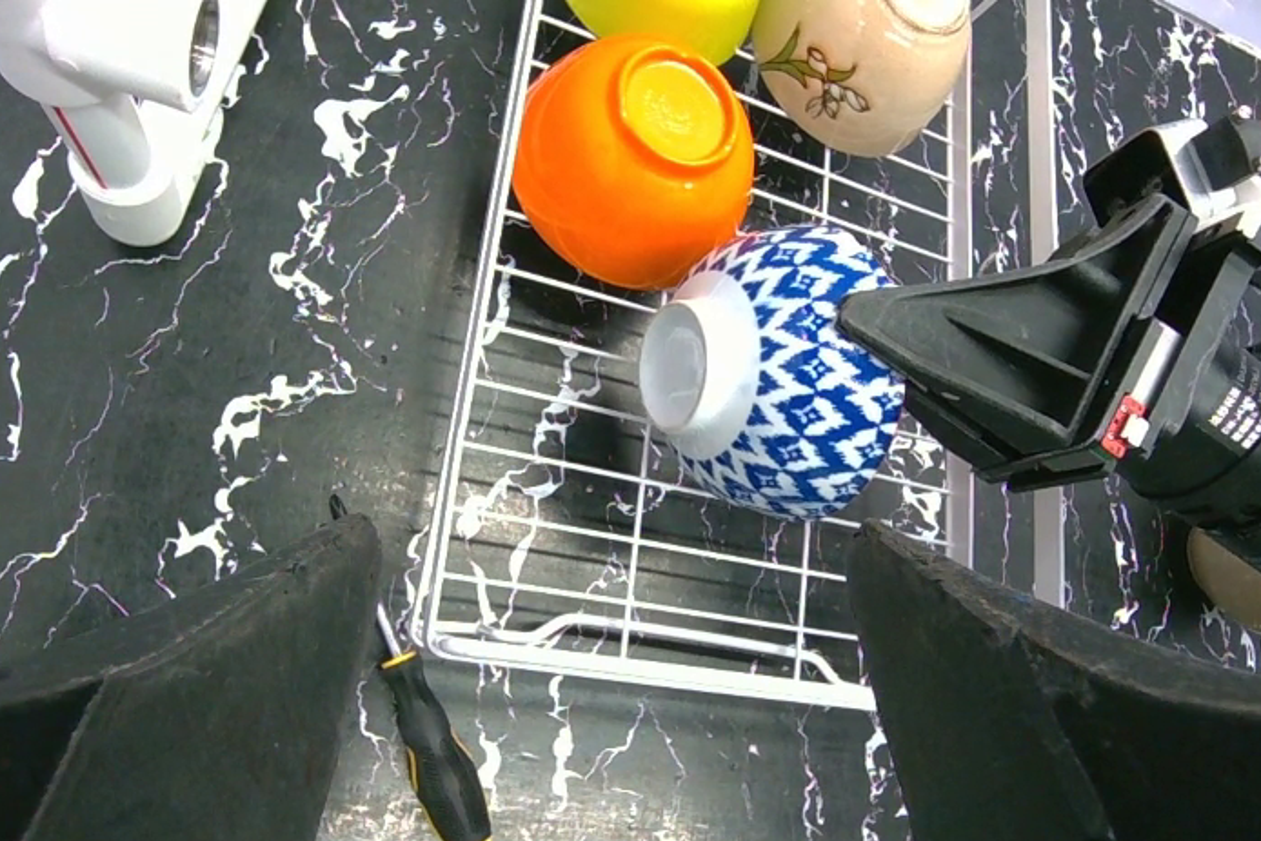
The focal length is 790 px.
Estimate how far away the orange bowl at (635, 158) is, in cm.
33.2
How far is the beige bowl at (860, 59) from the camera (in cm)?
39.9
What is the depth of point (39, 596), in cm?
29.3
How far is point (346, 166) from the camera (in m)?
0.367
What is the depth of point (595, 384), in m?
0.391
